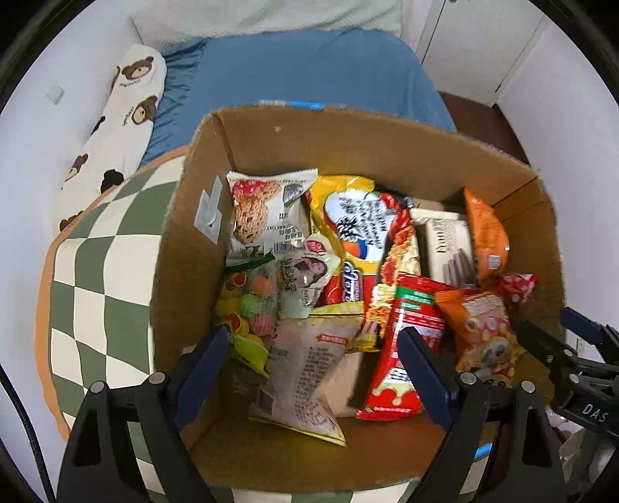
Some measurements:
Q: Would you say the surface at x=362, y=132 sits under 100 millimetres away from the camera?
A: no
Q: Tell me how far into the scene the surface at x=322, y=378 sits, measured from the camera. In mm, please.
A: 147 millimetres
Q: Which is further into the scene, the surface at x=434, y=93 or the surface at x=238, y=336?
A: the surface at x=434, y=93
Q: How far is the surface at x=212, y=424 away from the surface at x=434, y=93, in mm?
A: 1169 millimetres
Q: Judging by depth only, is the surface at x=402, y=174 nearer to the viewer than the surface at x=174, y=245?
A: no
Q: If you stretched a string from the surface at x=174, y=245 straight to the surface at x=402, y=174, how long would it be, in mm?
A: 192 millimetres
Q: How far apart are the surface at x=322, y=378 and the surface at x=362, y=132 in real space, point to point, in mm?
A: 177 millimetres
